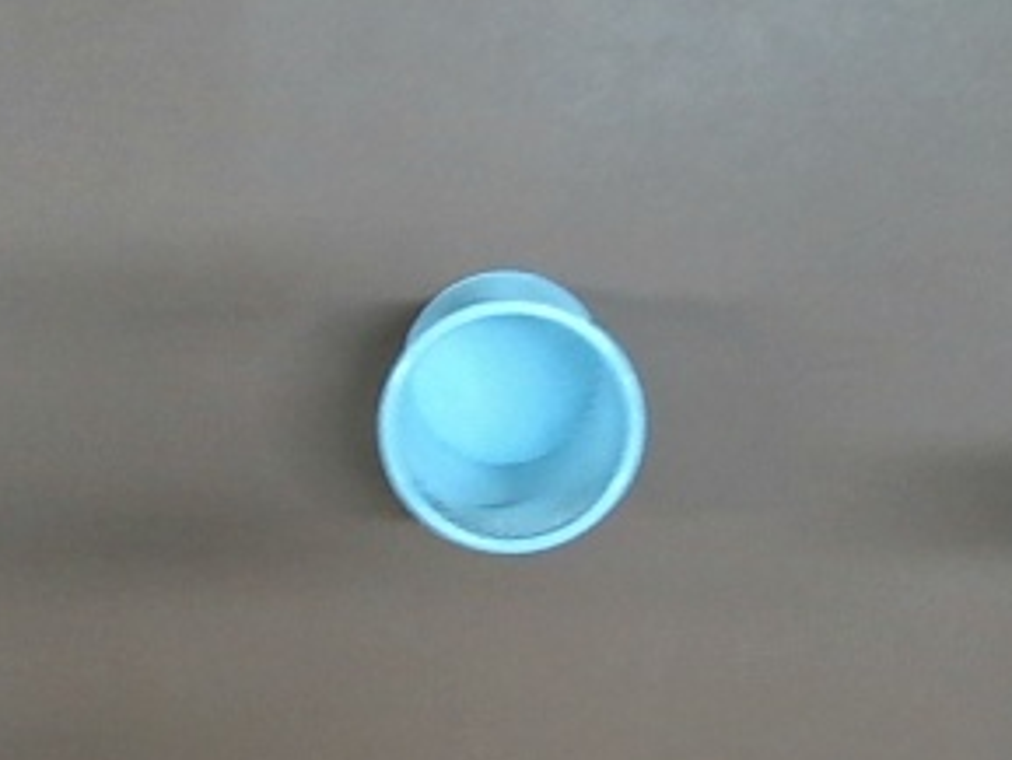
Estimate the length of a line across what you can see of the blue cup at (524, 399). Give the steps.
Real size ~ 9.4 cm
Opposite edges: (454, 541), (574, 300)
Apparent size = sqrt((574 - 454)**2 + (541 - 300)**2) = 269 px
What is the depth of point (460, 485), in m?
0.524
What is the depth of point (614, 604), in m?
0.579
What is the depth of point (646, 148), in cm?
53.3
